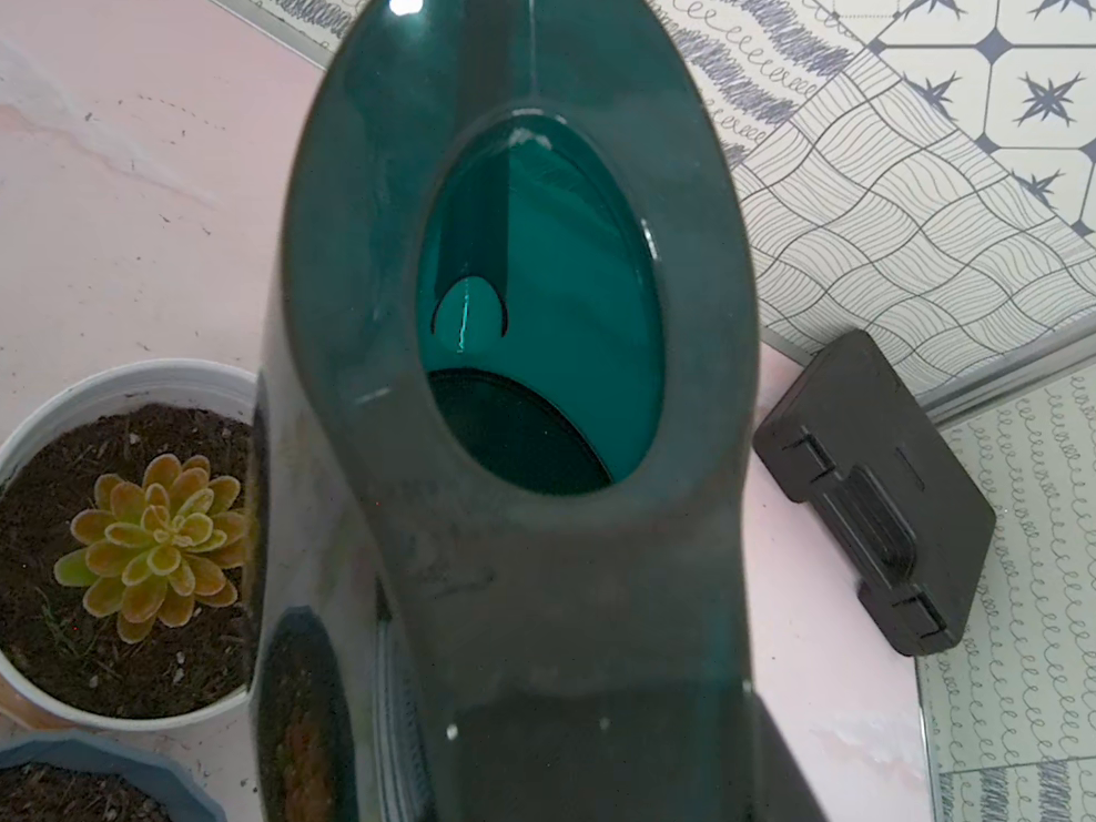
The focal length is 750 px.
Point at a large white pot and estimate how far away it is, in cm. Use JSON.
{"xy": [205, 386], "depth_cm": 32.2}
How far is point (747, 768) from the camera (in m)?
0.070
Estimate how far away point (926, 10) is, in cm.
53.1
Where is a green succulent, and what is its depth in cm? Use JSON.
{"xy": [161, 538], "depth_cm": 27.9}
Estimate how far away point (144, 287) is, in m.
0.434
